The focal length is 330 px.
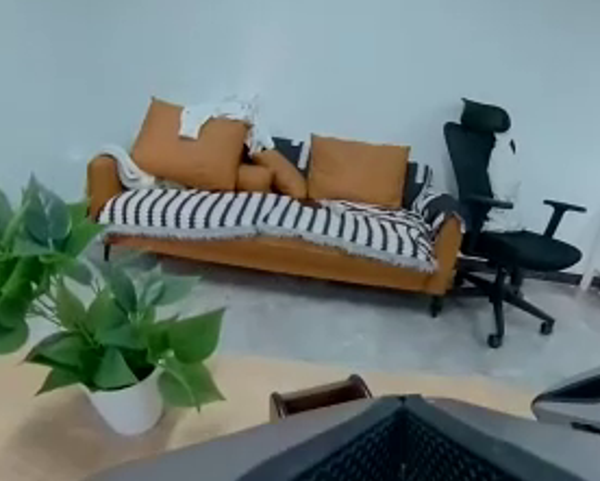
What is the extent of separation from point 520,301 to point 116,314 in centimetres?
168.4

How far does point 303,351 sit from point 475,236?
0.874m

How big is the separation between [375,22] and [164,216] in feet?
4.795

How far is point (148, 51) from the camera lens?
1.856 metres

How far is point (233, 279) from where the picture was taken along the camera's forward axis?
1687 mm

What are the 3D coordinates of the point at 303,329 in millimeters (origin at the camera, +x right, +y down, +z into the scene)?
(6, 370, 1361)

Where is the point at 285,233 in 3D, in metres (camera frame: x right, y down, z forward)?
(-0.059, -0.027, 1.383)

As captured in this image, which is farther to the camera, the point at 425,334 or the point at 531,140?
the point at 531,140

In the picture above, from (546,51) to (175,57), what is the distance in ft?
7.292

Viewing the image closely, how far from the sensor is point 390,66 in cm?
165.0

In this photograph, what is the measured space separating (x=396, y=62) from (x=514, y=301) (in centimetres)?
146.4

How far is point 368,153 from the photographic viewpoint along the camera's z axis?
66.99 inches

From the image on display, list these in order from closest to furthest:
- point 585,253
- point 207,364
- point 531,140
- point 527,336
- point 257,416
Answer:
point 257,416, point 207,364, point 527,336, point 531,140, point 585,253

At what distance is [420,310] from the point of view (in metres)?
1.519

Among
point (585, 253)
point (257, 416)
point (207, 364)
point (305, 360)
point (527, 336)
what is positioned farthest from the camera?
point (585, 253)

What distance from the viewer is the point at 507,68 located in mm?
1508

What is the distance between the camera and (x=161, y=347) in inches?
14.12

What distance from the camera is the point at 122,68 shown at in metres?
1.918

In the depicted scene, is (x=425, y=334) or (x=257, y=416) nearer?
(x=257, y=416)

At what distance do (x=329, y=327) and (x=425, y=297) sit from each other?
592 mm

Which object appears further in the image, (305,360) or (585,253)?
(585,253)

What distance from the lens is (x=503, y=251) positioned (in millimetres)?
1222

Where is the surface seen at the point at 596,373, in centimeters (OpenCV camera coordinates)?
(28.6, 13.9, 22.6)
